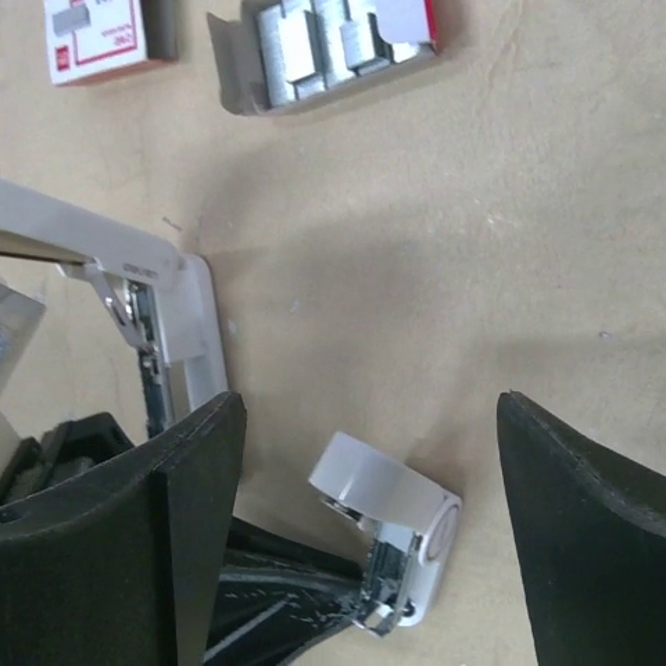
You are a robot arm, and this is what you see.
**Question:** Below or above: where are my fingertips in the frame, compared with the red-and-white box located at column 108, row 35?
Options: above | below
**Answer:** below

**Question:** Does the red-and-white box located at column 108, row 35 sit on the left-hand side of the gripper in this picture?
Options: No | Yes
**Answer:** Yes

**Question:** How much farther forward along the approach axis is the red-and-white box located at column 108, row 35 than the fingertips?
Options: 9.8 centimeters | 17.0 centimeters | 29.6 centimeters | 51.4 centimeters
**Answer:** 17.0 centimeters

